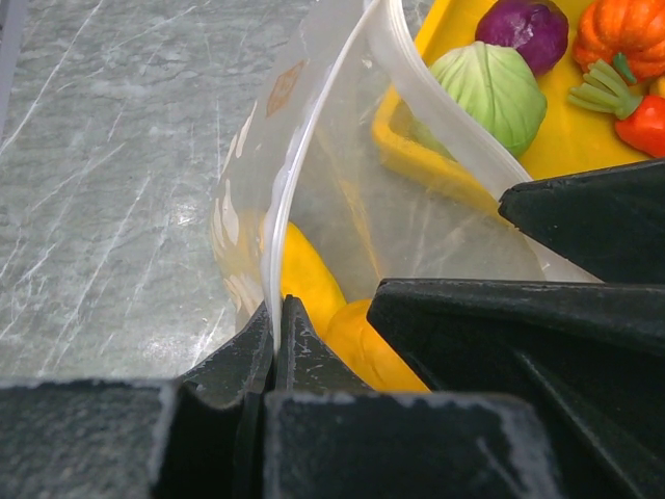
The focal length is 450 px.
Estimate the distance from the camera to point [342, 171]. Give it in cm. Answer: 38.5
Verify: point [194, 287] has smaller depth from the camera than point [241, 393]. Answer: no
dist the zip-top bag located at [353, 208] to point [41, 169], in cm? Answer: 26.8
Estimate the distance from the camera to the zip-top bag located at [353, 208]. Give it in cm. Answer: 38.1
Compute the depth of point [303, 274] in camera coordinates. Give it in cm. Answer: 29.5
